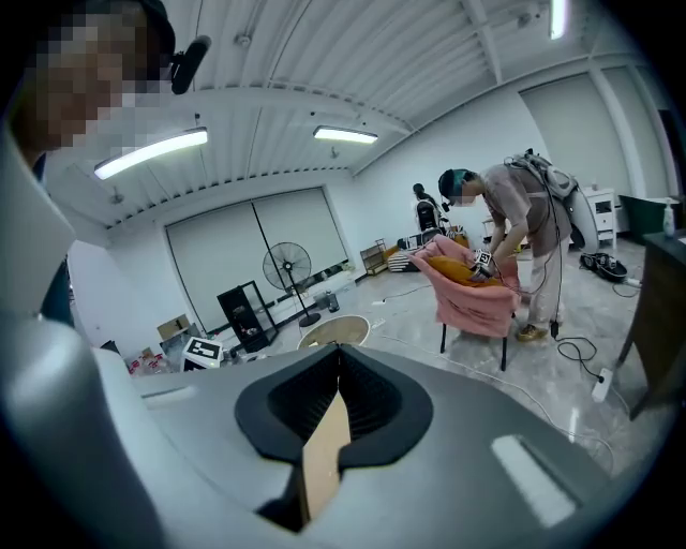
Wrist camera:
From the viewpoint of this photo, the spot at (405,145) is 2.93 metres away.
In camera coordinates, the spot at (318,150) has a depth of 2.80 metres.
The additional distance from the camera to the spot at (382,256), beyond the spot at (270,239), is 1.17 metres.
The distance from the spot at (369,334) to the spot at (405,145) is 3.89 metres.
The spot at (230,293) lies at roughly 2.25 metres from the camera.
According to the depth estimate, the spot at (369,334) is 1.11 metres from the camera.
